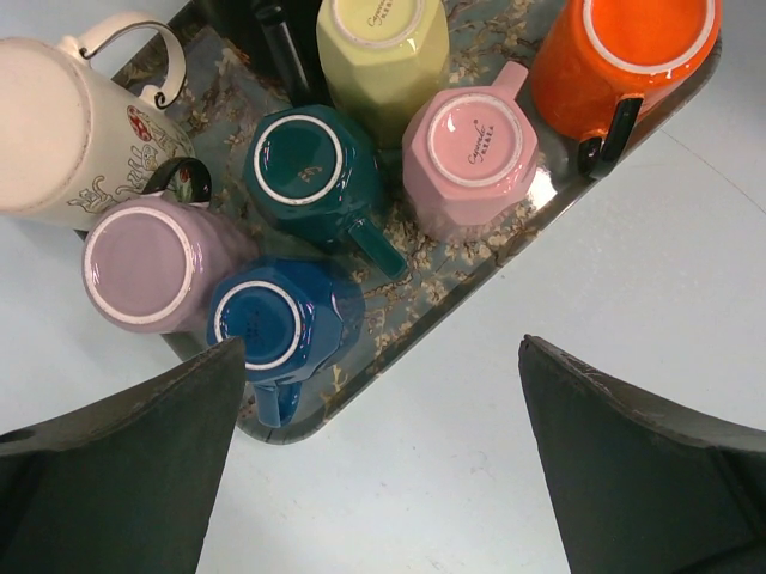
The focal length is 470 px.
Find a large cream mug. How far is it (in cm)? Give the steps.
Location: (84, 142)
Edge pixels: (96, 25), (96, 219)
Apparent span = 219 - 25 = 194 px
True span ≈ 11.5 cm
Distance from the camera = focal length · true span / apparent span = 470 · 11.5 / 194 = 27.9 cm
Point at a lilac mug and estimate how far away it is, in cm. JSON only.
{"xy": [158, 254], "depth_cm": 27.8}
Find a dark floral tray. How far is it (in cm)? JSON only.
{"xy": [222, 104], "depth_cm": 36.4}
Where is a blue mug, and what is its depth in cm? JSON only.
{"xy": [296, 311], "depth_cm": 24.2}
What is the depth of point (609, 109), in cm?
28.1
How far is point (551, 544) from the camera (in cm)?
34.4
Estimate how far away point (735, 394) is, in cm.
33.3
